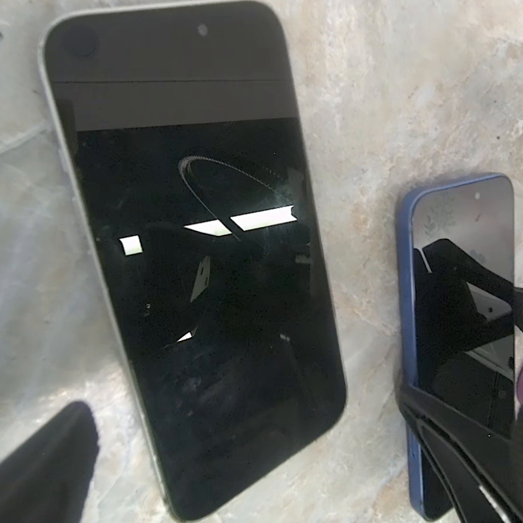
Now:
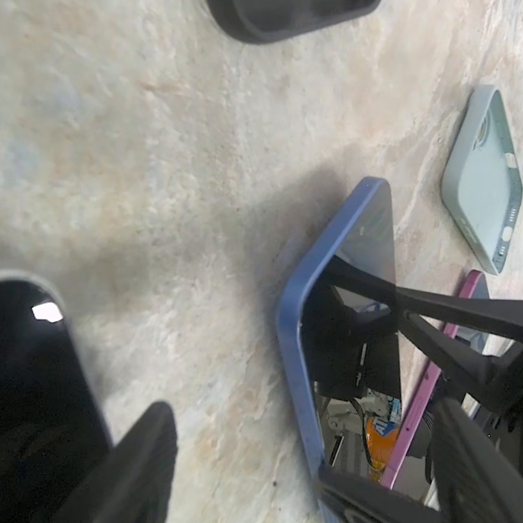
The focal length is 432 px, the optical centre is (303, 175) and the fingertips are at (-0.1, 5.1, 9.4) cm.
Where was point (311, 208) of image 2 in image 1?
[439, 68]
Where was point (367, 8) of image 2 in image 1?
out of view
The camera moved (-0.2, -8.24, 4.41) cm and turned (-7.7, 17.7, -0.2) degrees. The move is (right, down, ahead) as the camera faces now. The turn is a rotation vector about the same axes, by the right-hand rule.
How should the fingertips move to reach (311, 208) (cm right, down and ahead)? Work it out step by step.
Match in image 1: (439, 68)
Lens distortion: small
Without the rotation = (439, 68) rotated by (7.7, -17.7, 0.2) degrees = (304, 11)
Parallax in y = 11 - 208 = -197 px
Pixels from centre = 11 - 175 = -164 px
Depth = (focal length * move down - pixels from centre * move ahead) / parallax = (432 * (-8.24) - (-164) * 4.41) / (-197) = (-3559.68 - (-723.24)) / (-197) = -2836.44 / (-197) = 14.4 cm
Right of the camera = (x - centre x) * depth / focal length = (311 - 303) * 14.4 / 432 = 0.3 cm
Down from the camera = (y - centre y) * depth / focal length = (208 - 175) * 14.4 / 432 = 1.1 cm
From the fingertips = (right, down, depth) - fingertips = (0.3, 1.1, 14.4) - (-0.1, 5.1, 9.4) = (0.4, -4.0, 5.0) cm
Would the fingertips close on that exact spot? no
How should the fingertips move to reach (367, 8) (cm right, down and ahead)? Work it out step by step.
Match in image 1: out of view, so can't triangulate
Depth by eye ~ 14.4 cm
Right of the camera ~ 2.1 cm
Down from the camera ~ -5.2 cm
From the fingertips = (right, down, depth) - fingertips = (2.1, -5.2, 14.4) - (-0.1, 5.1, 9.4) = (2.2, -10.3, 5.0) cm
Would the fingertips close on that exact spot? no
